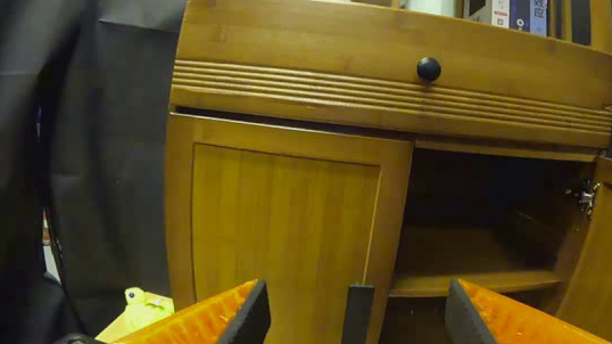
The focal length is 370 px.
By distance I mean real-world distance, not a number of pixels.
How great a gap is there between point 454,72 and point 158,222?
713 millimetres

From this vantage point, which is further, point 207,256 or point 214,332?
point 207,256

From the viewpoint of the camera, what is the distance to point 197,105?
0.367m

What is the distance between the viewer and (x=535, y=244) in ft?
1.575

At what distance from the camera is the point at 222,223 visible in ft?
1.312

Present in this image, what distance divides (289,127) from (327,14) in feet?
0.449

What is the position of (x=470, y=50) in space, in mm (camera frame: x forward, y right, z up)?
(330, 170, 141)

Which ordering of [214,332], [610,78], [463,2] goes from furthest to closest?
[463,2] → [610,78] → [214,332]

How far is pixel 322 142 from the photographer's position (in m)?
0.365

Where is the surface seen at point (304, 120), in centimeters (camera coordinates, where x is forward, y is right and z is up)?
(36.4, -0.2, 5.9)

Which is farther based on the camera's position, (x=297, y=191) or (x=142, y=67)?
(x=142, y=67)

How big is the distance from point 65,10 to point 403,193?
0.752 metres

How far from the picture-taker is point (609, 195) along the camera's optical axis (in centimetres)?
31.5

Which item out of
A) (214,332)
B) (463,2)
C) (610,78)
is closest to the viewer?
(214,332)

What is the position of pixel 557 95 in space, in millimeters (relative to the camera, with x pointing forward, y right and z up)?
(331, 284, 90)

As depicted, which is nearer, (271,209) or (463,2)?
(271,209)

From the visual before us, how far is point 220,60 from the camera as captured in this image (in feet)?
1.168

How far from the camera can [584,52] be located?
31.7cm

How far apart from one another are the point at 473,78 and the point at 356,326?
339 millimetres

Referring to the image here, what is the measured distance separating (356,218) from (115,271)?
72.3 cm

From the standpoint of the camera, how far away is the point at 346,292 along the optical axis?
0.411 m

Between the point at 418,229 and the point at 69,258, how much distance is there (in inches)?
30.92

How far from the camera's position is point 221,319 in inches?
4.79
